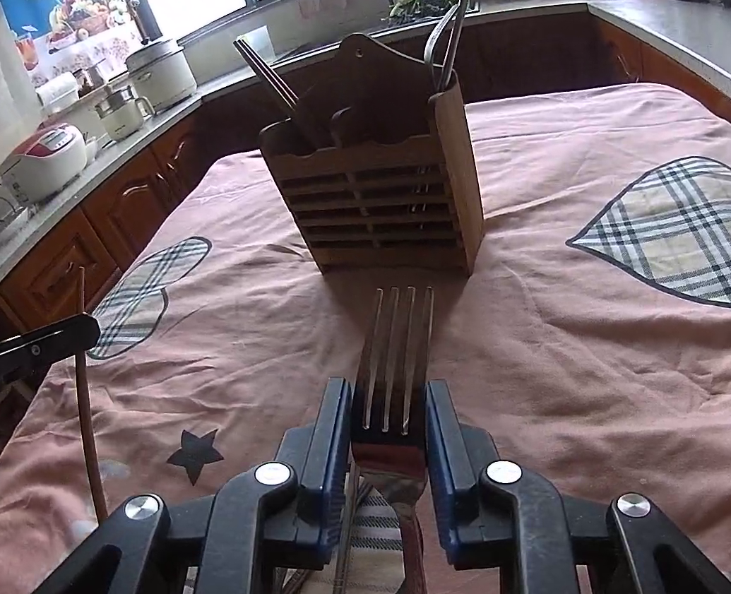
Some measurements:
| lens-to-pixel (330, 486) distance | 8.0 centimetres |
| z offset pixel (54, 242) from pixel (720, 262) | 70.8 centimetres |
| less depth (pixel (500, 562) vs pixel (382, 229)) | pixel (500, 562) |
| range pixel (500, 562) to pixel (146, 4) | 281.8 centimetres |
| camera depth of pixel (459, 149) | 29.1 centimetres |
| distance from camera to pixel (146, 4) | 186.5 centimetres |
